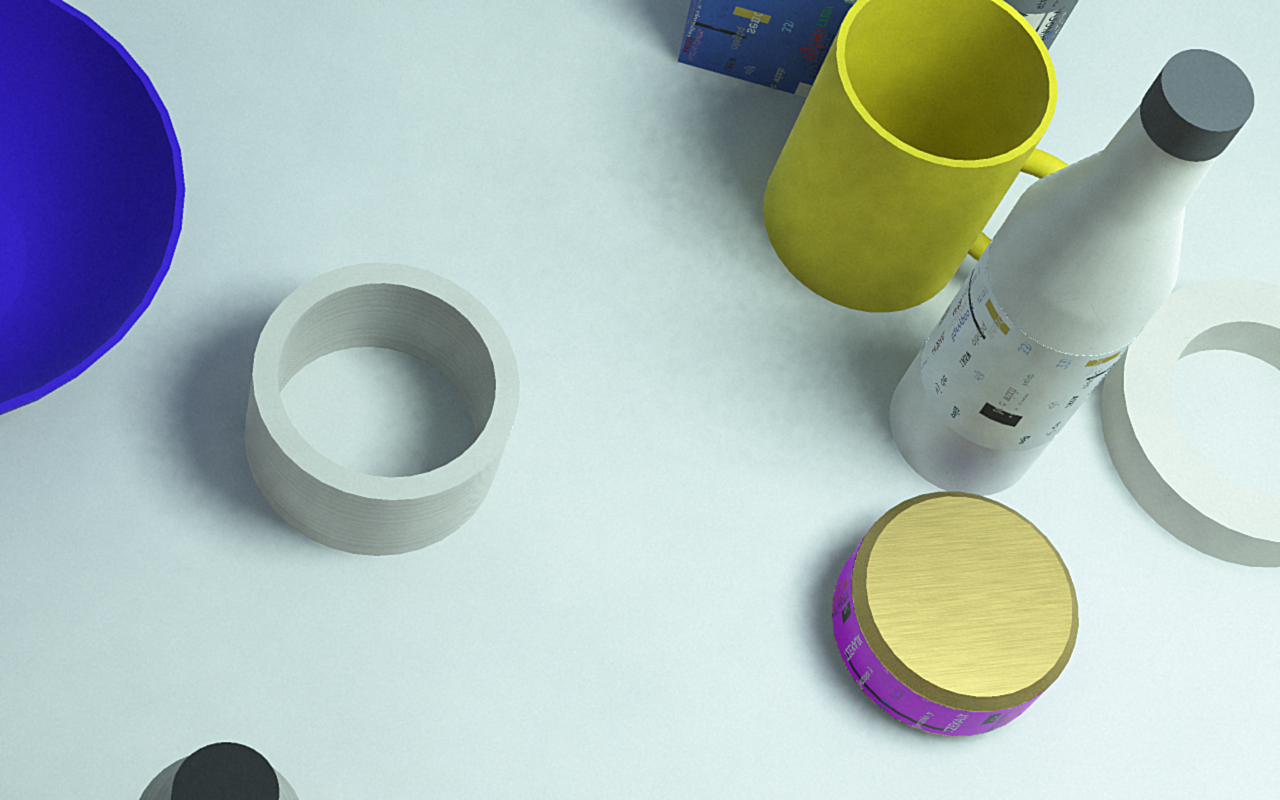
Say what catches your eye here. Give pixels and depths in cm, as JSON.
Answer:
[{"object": "bottle", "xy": [1065, 286], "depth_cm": 78.4}]

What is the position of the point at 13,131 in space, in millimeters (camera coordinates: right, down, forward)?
(-232, -99, 882)

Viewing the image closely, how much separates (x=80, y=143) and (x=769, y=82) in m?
0.279

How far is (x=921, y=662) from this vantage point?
83.5 centimetres

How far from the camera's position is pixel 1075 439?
931 mm

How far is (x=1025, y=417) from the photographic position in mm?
851

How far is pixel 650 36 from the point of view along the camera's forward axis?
0.978 meters

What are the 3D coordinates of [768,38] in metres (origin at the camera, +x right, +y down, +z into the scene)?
(0.051, -0.144, 0.950)

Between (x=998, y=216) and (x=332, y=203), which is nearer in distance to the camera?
(x=332, y=203)

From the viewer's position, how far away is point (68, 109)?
0.876 m

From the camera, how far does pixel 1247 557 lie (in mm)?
914

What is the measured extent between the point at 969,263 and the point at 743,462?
0.137 metres

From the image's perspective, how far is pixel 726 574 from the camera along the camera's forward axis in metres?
0.874

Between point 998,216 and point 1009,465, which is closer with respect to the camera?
point 1009,465

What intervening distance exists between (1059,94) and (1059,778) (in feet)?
0.997

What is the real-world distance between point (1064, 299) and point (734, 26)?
0.732 feet

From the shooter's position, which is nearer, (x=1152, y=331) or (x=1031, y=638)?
(x=1031, y=638)

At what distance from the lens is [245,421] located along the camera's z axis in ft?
2.829
